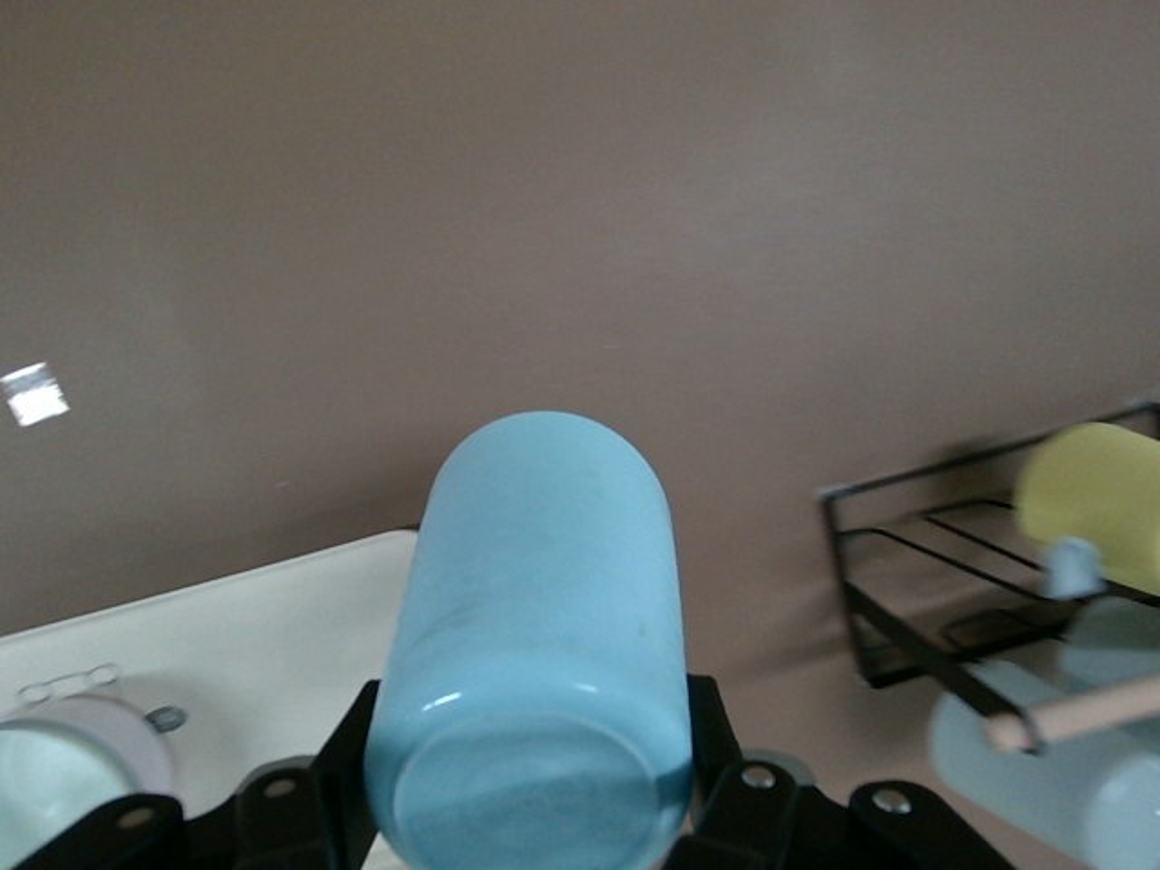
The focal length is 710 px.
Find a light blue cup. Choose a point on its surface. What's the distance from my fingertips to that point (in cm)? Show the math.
Where the fingertips would meet: at (541, 708), depth ~ 16.4 cm
Light blue cup: at (530, 744), depth ~ 11.7 cm
Forward = object depth - fingertip depth = 11.7 - 16.4 = -4.7 cm
Right of the fingertips ~ 0.1 cm
Down from the fingertips ~ -1.2 cm
Distance = sqrt(forward**2 + right**2 + down**2) = sqrt((-4.7)**2 + 0.1**2 + (-1.2)**2) = 4.9 cm
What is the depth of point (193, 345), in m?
0.40
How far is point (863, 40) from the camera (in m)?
0.40
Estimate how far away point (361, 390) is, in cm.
40.9
